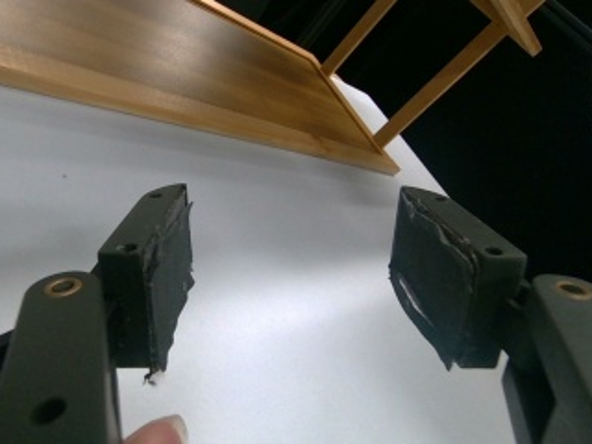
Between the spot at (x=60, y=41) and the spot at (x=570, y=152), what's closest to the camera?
the spot at (x=60, y=41)
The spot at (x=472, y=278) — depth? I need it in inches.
3.2 inches
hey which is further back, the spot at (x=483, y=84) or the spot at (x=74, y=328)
the spot at (x=483, y=84)
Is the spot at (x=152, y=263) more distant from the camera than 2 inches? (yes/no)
yes
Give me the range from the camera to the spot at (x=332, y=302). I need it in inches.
9.9 inches
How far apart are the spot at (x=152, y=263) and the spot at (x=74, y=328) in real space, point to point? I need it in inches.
0.8 inches
